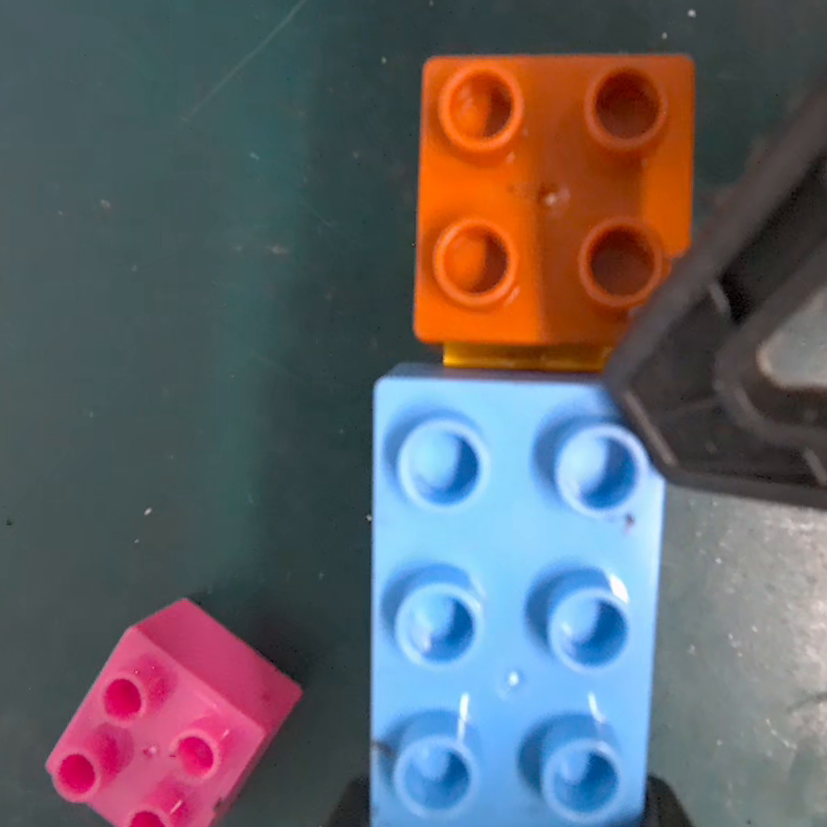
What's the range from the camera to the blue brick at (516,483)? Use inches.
Approximately 3.2 in.

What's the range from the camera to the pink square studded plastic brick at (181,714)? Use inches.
Approximately 5.0 in.

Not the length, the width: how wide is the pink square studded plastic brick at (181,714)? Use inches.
About 1.2 in, judging by the image.

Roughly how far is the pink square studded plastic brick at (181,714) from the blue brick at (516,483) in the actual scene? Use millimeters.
I get 86 mm.

